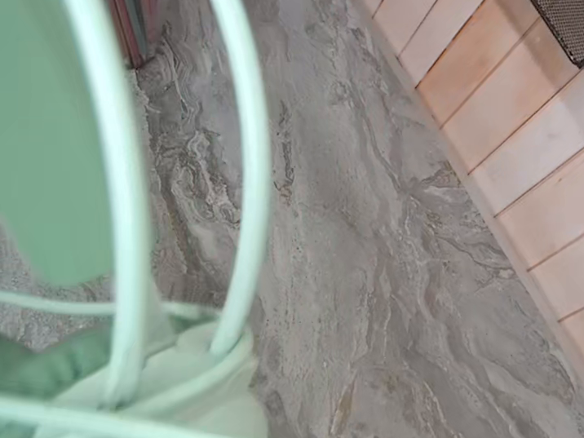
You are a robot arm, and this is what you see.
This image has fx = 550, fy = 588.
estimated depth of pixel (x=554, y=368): 58 centimeters
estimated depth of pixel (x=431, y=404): 51 centimeters
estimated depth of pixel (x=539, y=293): 64 centimeters
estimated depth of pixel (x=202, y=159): 56 centimeters
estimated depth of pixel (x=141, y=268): 11 centimeters
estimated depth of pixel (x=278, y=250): 54 centimeters
